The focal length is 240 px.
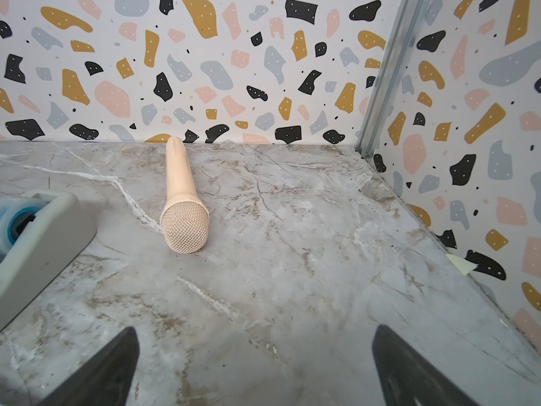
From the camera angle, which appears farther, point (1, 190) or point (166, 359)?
point (1, 190)

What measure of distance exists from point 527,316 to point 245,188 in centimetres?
34.8

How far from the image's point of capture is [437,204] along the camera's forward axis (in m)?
0.382

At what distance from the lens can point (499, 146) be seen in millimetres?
301

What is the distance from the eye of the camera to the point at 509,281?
290 millimetres

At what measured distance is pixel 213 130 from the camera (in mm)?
475

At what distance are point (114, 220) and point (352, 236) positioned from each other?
0.283 meters

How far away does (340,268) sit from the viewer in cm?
25.4

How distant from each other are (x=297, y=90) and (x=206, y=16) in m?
0.191

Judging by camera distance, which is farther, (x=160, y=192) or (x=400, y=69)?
(x=400, y=69)

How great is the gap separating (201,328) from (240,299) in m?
0.039

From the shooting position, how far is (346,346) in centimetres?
19.6

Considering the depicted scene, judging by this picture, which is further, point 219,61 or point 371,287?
point 219,61

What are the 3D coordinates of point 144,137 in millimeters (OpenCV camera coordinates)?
(-251, -122, 459)

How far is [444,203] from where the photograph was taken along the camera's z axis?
369 millimetres

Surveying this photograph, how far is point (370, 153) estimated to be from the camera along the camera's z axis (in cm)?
52.8

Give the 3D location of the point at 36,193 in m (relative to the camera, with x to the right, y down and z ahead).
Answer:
(-0.225, -0.008, 0.215)
